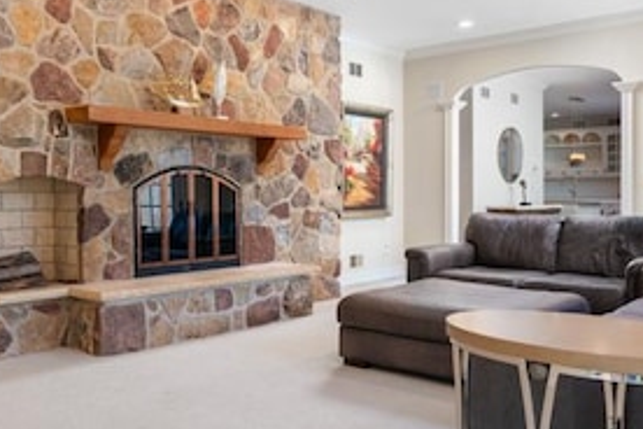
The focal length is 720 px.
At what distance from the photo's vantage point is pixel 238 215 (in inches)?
237

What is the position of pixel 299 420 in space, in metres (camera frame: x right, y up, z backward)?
(-0.11, -0.96, -3.38)

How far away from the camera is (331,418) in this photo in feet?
11.2

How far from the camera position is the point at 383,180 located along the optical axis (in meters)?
8.61

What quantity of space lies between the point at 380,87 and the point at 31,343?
210 inches

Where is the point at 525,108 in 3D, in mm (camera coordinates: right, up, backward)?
(3003, 1592, -11000)

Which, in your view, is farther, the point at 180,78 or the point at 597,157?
the point at 597,157

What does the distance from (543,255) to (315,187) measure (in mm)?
2142

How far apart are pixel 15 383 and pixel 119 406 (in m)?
0.77

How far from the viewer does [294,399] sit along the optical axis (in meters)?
3.71

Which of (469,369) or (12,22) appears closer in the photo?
(469,369)

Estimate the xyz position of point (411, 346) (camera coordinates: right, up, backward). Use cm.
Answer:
(49, -74, -411)

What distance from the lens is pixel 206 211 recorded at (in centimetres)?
575

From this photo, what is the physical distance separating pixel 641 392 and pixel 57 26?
406cm

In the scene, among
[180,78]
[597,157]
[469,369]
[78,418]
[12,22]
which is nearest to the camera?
[469,369]

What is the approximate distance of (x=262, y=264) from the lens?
614 centimetres

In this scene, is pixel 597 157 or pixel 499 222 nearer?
pixel 499 222

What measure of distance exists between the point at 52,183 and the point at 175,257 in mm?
1077

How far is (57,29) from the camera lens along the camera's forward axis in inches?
184

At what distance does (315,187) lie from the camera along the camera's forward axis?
6.80 meters

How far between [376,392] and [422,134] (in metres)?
5.34

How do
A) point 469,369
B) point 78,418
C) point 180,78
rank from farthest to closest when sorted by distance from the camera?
point 180,78
point 78,418
point 469,369

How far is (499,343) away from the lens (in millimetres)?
1907
